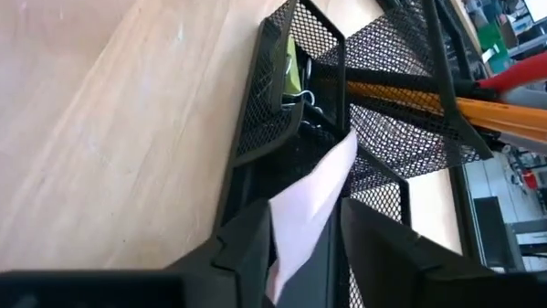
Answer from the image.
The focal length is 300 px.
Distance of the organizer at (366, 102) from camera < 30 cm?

yes

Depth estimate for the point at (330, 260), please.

19.4 cm

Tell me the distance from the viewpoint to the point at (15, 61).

10.9 cm

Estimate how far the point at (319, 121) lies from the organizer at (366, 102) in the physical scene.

4.8 cm

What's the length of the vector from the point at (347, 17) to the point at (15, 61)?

31.8 cm

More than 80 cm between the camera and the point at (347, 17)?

no

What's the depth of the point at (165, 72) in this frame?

15.3 cm

